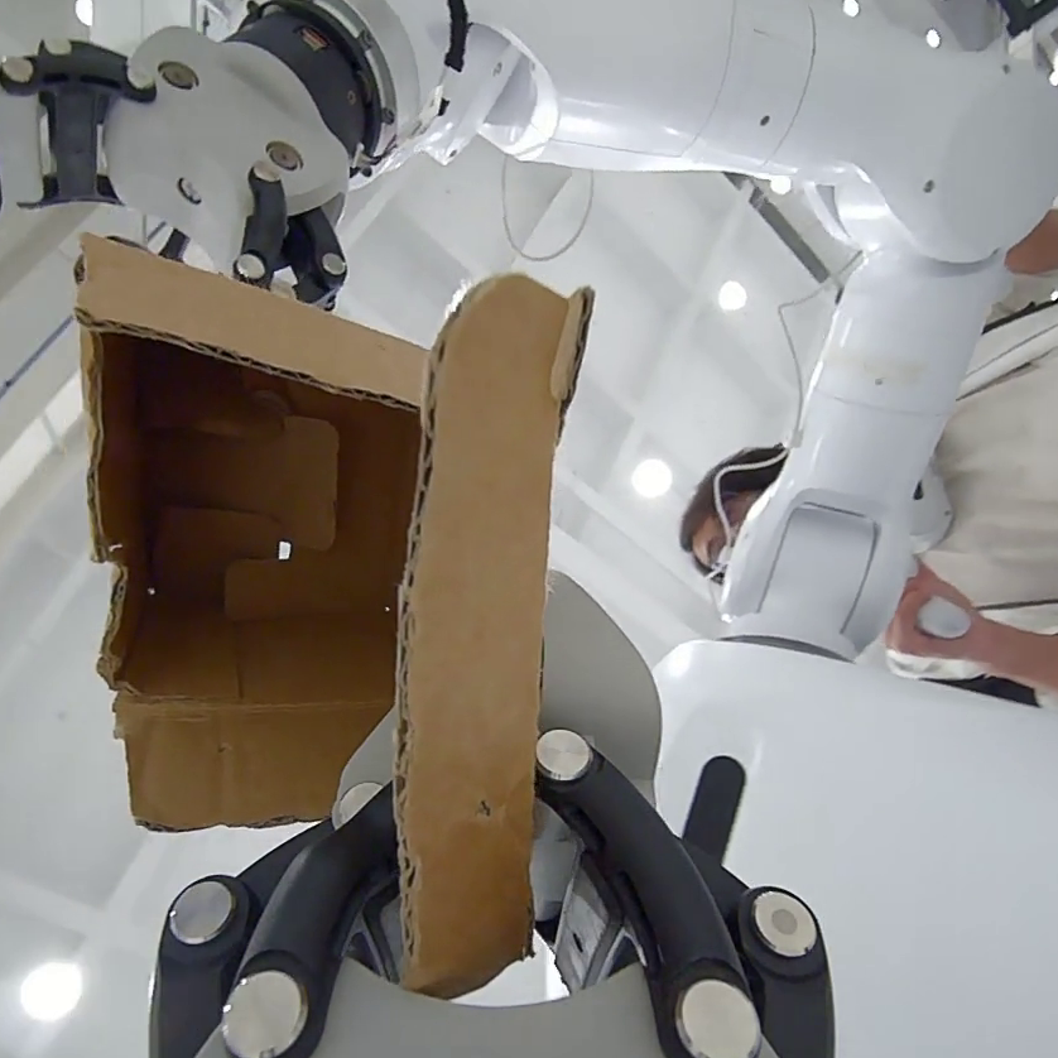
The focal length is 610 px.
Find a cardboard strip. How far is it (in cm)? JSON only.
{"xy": [493, 410], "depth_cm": 8.1}
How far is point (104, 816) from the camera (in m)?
2.84
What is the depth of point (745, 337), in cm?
475.0
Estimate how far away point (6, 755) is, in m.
2.68
